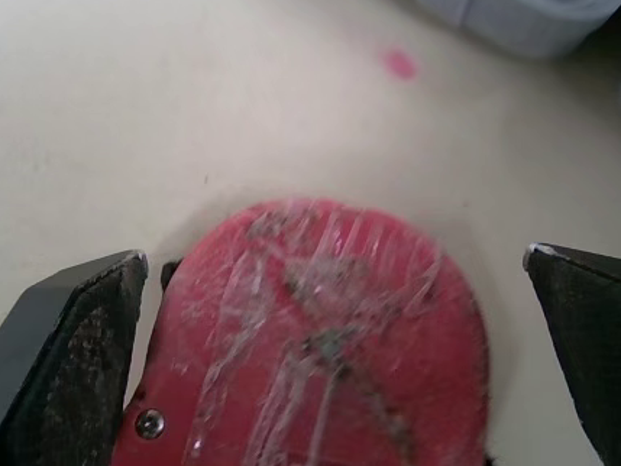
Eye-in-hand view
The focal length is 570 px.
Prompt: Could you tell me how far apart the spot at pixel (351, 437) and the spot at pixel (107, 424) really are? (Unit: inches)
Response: I get 1.4 inches.

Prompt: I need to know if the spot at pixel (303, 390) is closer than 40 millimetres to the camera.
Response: no

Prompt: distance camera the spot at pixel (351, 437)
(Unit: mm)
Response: 88 millimetres from the camera.

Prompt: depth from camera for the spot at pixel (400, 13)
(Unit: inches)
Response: It's roughly 5.5 inches from the lens.

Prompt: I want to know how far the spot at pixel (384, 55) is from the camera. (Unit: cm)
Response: Around 13.5 centimetres.

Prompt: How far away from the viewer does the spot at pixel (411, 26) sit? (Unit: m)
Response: Roughly 0.139 metres from the viewpoint.

